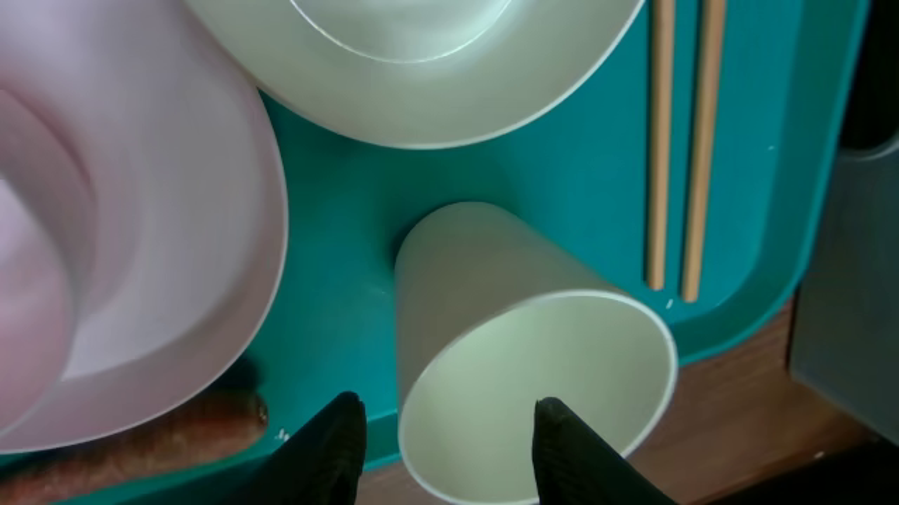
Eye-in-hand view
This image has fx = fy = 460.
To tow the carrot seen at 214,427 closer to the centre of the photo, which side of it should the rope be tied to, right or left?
right
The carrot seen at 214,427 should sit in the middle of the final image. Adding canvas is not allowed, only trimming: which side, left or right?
right
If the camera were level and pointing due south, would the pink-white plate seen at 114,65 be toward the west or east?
east
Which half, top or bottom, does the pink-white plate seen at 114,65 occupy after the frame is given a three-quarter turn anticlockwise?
top
